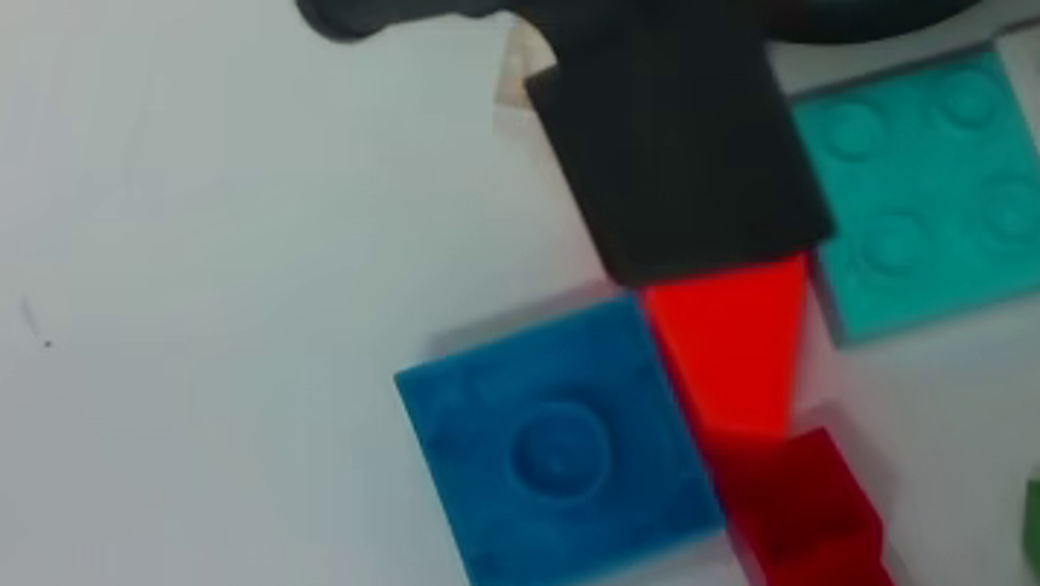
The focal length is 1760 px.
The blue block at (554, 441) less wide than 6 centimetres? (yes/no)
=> Yes.
